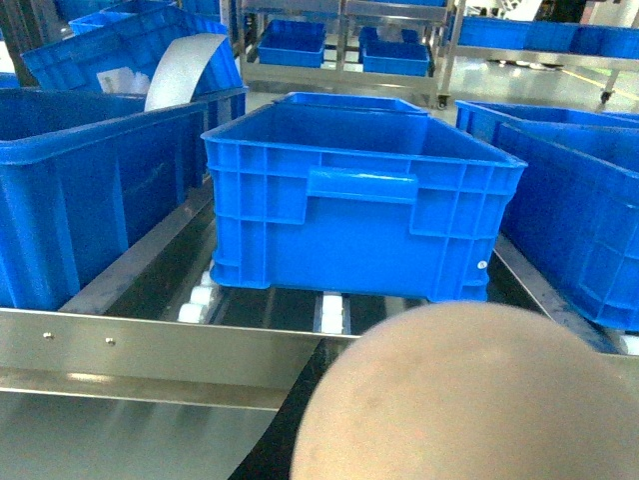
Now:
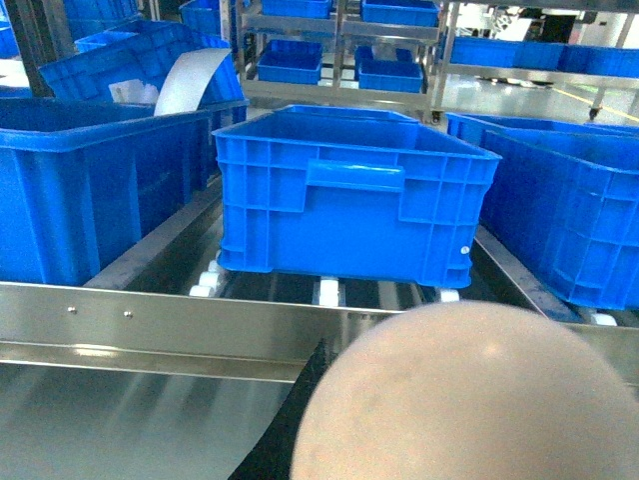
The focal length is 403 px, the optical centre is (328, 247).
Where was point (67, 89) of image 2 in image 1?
[52, 78]
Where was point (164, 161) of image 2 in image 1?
[153, 161]
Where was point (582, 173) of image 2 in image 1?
[616, 181]
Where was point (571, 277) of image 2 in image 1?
[599, 296]
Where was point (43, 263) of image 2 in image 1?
[13, 285]
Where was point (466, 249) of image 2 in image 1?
[484, 264]
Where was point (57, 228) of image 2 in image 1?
[27, 247]
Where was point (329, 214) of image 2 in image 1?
[333, 226]
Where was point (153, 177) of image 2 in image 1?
[141, 179]
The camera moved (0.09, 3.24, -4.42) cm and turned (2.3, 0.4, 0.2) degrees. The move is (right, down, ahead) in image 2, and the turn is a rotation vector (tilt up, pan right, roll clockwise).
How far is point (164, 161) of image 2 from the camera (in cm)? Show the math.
Match in image 1: (153, 161)
Lens distortion: small
With the camera's turn undone = (153, 161) rotated by (-2.3, -0.4, -0.2) degrees = (151, 178)
Parallax in y = 178 − 161 = 17 px
Pixels from centre = 178 − 247 = -69 px
Depth = (focal length × move down − pixels from centre × move ahead) / parallax = (403 × 3.24 − (-69) × (-4.42)) / 17 = (1305.72 − 304.98) / 17 = 1000.74 / 17 = 58.9 cm
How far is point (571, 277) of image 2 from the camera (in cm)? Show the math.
Match in image 1: (599, 296)
Lens distortion: small
With the camera's turn undone = (599, 296) rotated by (-2.3, -0.4, -0.2) degrees = (597, 311)
Parallax in y = 311 − 277 = 34 px
Pixels from centre = 311 − 247 = 64 px
Depth = (focal length × move down − pixels from centre × move ahead) / parallax = (403 × 3.24 − 64 × (-4.42)) / 34 = (1305.72 − (-282.88)) / 34 = 1588.6 / 34 = 46.7 cm
